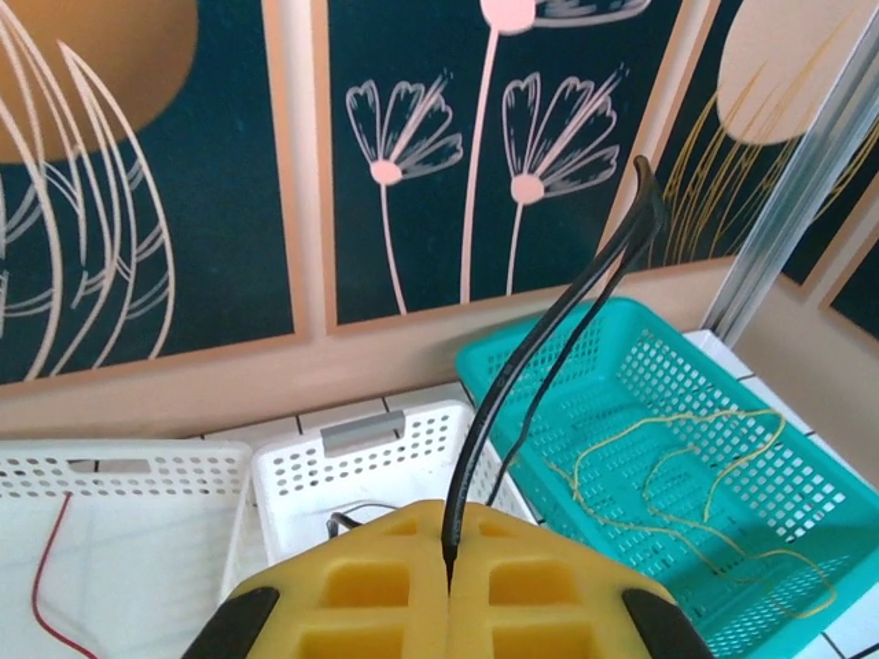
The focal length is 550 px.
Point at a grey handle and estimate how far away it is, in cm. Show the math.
Position in the image: (371, 431)
Edge pixels: (323, 443), (404, 422)
Span in the image = √((404 - 323)² + (443 - 422)²) = 84 px
Actual span ≈ 7.7 cm
Depth = focal length · actual span / span in the image = 550 · 7.7 / 84 = 50.4 cm
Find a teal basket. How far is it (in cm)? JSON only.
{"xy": [791, 500], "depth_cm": 52.0}
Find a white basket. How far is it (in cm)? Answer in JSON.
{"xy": [132, 577], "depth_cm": 45.7}
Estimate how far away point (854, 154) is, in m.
0.617
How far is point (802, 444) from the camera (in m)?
0.508
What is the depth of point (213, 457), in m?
0.473
